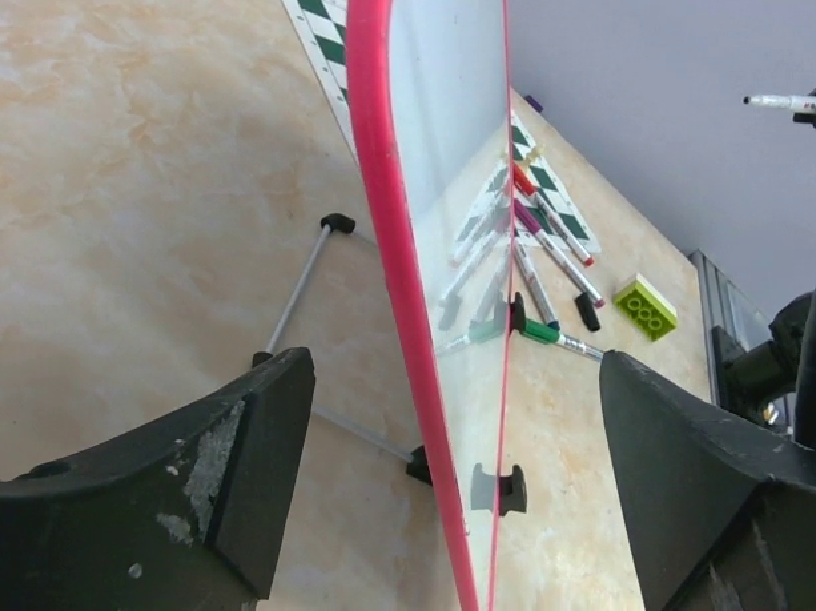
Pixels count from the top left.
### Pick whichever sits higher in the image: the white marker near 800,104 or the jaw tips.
The white marker near 800,104.

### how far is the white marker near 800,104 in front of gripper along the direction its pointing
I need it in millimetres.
About 230 mm.

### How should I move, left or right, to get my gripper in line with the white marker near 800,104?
Right.

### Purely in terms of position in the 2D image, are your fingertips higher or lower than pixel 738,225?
Lower.

